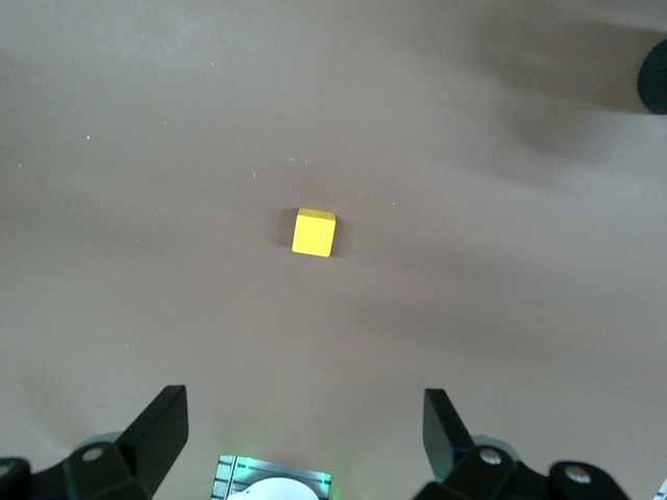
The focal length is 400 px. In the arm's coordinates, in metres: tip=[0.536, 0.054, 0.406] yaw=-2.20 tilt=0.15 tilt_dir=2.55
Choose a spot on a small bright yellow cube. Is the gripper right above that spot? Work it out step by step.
Small bright yellow cube: at (316, 224)
Going straight down, the gripper lands at: (322, 223)
Error right in the image ≈ -0.009 m
Error up in the image ≈ -0.001 m
Image right, in the arm's axes = (cos(yaw), sin(yaw)) = (cos(-2.20), sin(-2.20)) = (-0.589, -0.808)
Image up, in the arm's axes = (-sin(yaw), cos(yaw)) = (0.808, -0.589)
Move = error right * image right + error up * image up = -0.009 * (-0.589, -0.808) + (-0.001) * (0.808, -0.589) = (0.004, 0.008) m
New position = tip + move = (0.536, 0.054) + (0.004, 0.008) = (0.540, 0.062) m
Distance to move = sqrt(0.004^2 + 0.008^2) = 0.009 m
Lined up (within 0.02 m)? 0.009 < 0.02, so yes
